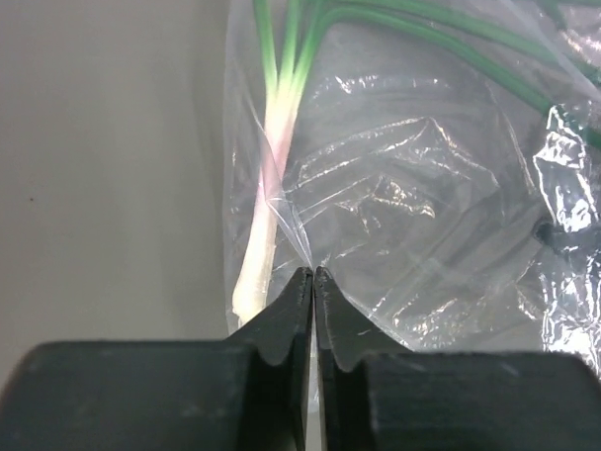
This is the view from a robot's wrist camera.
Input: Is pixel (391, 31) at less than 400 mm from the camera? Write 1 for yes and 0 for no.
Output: 1
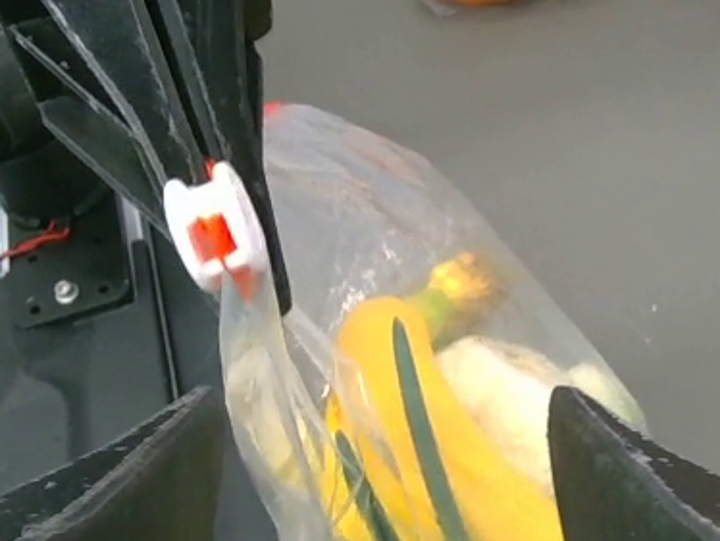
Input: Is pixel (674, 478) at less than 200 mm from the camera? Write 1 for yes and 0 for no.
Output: 1
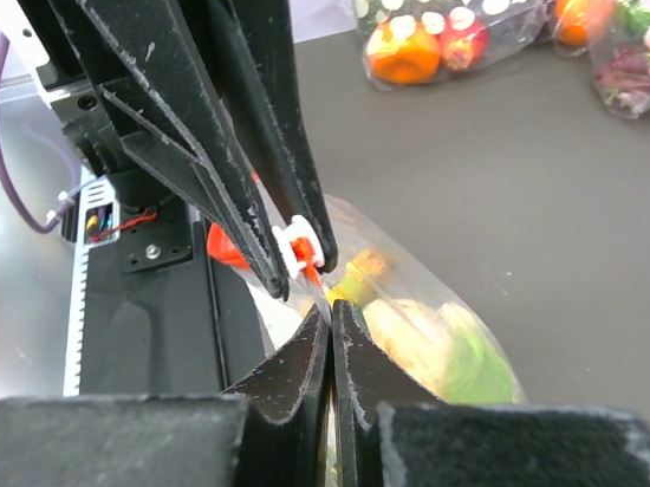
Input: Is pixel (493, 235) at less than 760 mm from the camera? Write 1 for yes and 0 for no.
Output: 1
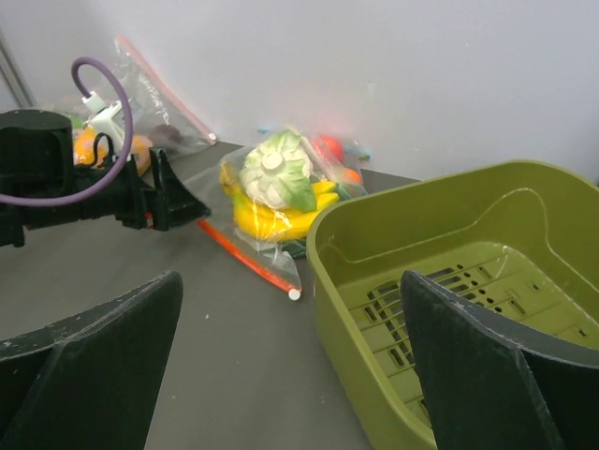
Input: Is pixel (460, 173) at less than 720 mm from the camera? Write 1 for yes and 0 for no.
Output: 1
